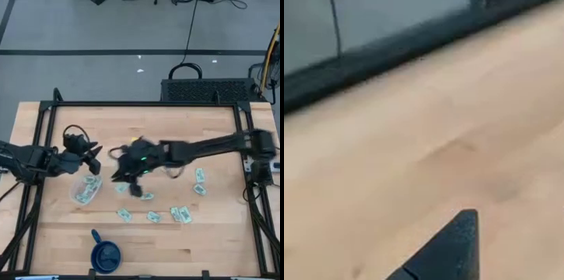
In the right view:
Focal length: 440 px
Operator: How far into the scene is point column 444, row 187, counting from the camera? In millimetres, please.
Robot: 353 millimetres.
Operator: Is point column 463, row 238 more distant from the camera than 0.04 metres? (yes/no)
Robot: yes
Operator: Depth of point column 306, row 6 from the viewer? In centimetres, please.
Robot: Its depth is about 230.0 centimetres.
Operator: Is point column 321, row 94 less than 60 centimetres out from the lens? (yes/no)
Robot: yes
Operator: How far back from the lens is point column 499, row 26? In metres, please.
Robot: 0.527 metres, roughly.
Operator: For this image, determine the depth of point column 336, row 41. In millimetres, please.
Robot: Somewhere near 2073 millimetres.
